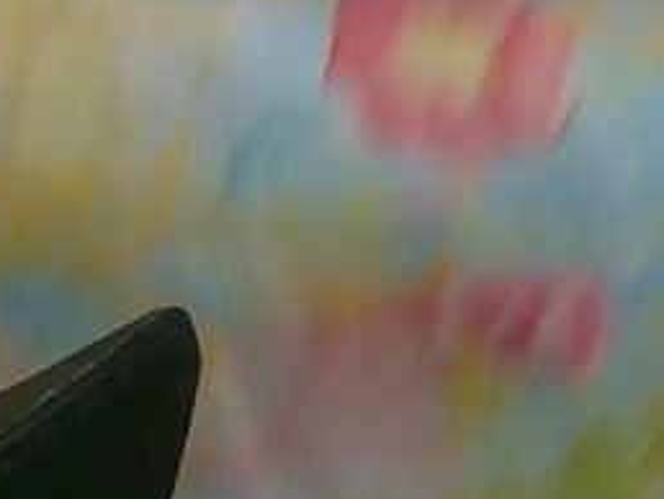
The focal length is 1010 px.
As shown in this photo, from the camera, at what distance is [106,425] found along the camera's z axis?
12.4 cm

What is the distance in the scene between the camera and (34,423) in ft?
0.356

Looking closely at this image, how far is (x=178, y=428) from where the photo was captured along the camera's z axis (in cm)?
15.1

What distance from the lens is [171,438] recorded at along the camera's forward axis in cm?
14.7
